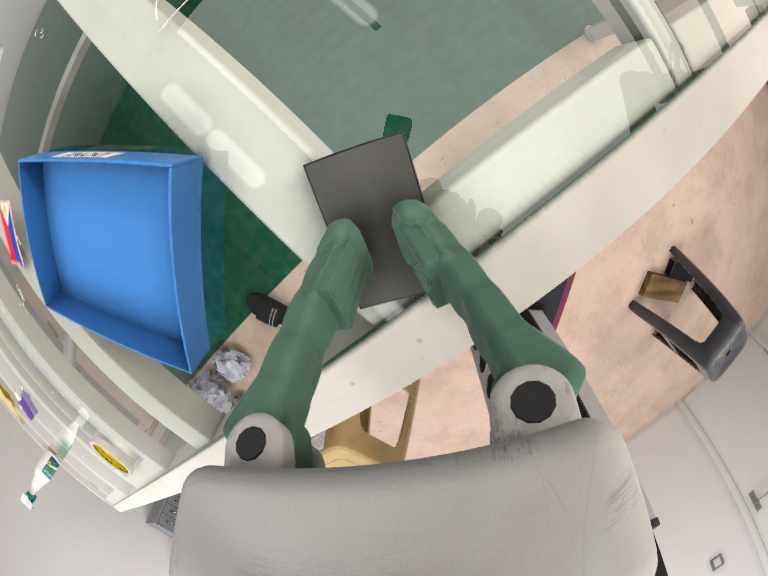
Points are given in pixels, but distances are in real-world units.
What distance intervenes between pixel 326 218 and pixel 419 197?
4.6 cm

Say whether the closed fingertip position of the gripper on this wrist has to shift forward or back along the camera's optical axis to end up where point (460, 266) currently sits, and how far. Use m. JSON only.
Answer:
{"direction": "back", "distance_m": 0.043}

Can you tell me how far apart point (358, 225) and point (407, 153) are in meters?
0.042

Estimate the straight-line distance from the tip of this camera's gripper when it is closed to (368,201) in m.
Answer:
0.021

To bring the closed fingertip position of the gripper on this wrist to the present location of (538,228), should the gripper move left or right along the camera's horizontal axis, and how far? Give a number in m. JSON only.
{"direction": "right", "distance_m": 0.081}

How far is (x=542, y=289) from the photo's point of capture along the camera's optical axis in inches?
6.34

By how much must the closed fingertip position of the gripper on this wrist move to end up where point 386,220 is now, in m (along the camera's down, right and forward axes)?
(-0.010, 0.002, 0.011)

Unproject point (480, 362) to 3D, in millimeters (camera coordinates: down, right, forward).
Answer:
(172, 222, 677)

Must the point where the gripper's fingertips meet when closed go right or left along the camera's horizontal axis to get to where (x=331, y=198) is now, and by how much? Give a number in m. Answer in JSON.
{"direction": "left", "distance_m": 0.024}

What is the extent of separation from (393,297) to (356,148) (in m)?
0.079

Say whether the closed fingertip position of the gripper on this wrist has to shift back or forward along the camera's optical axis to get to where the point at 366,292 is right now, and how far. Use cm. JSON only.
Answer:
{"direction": "forward", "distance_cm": 3.0}

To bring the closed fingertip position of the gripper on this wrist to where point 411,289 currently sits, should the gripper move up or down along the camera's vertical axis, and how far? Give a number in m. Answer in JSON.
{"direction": "down", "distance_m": 0.023}

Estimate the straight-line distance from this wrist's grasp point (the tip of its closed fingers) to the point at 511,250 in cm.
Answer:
7.0

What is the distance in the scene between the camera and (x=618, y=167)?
12.4cm

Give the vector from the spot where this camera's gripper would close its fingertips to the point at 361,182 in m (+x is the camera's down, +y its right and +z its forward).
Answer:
(-0.027, -0.009, 0.003)

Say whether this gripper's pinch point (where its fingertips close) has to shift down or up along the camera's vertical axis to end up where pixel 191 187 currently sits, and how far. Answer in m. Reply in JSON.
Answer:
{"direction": "up", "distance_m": 0.029}

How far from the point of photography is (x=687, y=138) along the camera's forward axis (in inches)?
4.23

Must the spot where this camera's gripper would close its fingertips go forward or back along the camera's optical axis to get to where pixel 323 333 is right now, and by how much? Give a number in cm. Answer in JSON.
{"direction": "back", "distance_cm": 3.1}

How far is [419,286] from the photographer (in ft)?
0.529

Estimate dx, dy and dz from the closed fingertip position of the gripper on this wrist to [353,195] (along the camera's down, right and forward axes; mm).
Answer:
(-22, -13, 6)
